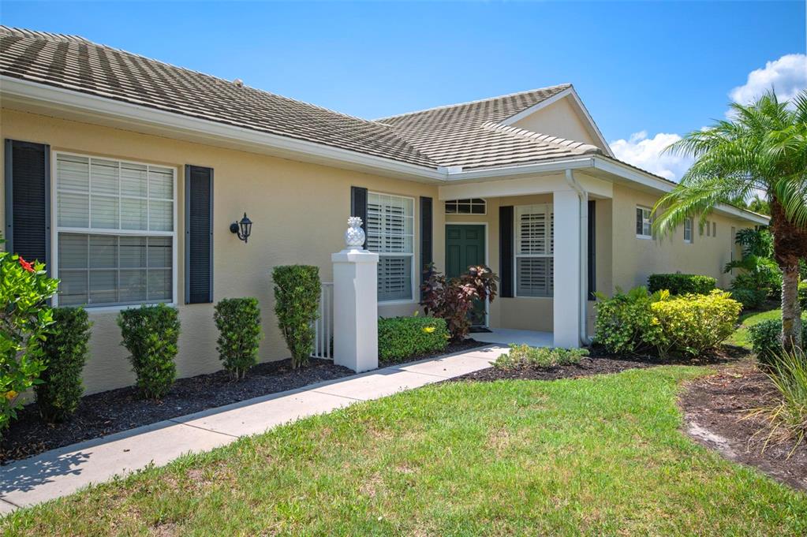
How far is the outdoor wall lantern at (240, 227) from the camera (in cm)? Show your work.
Edges: (229, 225), (248, 240)
Real span ~ 32.0 cm
Apparent span = sqrt((248 - 229)**2 + (240 - 225)**2) = 24 px
Focal length ~ 560 px
Distance = focal length * real span / apparent span = 560 * 32.0 / 24 = 746.7 cm
